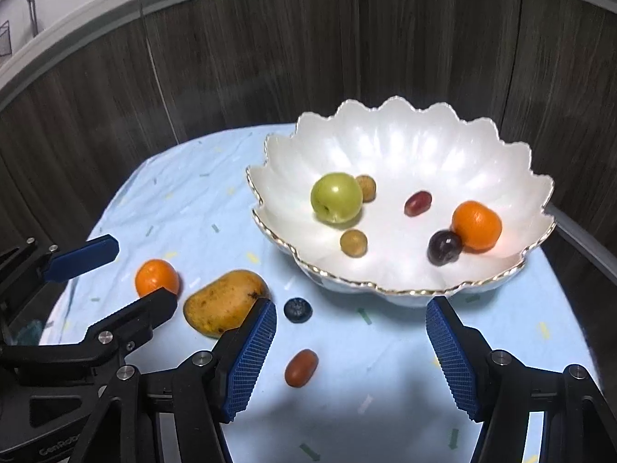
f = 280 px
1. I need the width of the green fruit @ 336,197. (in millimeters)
about 47 mm
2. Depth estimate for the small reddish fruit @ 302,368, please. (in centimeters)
about 17.4 cm
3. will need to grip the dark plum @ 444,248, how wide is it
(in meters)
about 0.031 m
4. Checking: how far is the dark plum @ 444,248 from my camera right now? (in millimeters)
about 222 mm
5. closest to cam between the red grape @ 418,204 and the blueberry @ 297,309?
the blueberry
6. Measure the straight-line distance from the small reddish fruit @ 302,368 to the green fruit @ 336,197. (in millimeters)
about 143 mm
